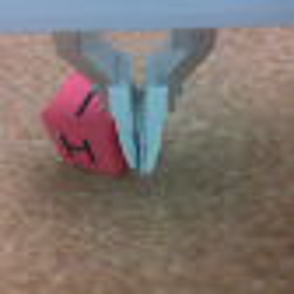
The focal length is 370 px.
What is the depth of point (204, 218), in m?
0.176
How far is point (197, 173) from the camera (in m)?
0.190
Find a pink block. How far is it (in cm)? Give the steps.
Location: (89, 138)
Edge pixels: (57, 91), (110, 173)
Span in the image = sqrt((110 - 57)^2 + (173 - 91)^2) = 98 px
Physical span ≈ 5.2 cm
Depth = focal length * physical span / span in the image = 370 * 5.2 / 98 = 19.6 cm
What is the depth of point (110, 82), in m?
0.140
